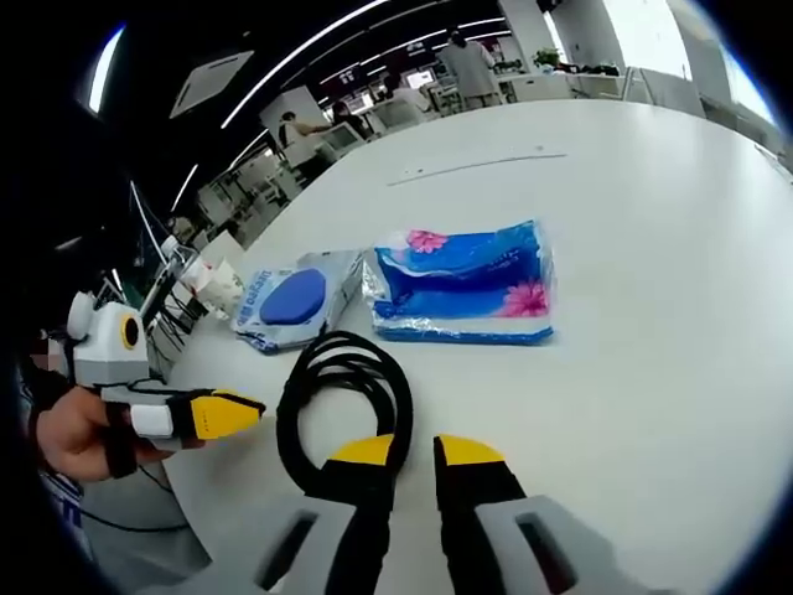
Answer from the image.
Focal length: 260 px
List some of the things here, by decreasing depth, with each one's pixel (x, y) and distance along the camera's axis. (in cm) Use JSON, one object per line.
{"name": "blue tissue pack", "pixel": [278, 310], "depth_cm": 27.2}
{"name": "blue tissue pack", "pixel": [420, 285], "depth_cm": 19.1}
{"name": "coiled black cable", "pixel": [338, 358], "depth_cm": 17.9}

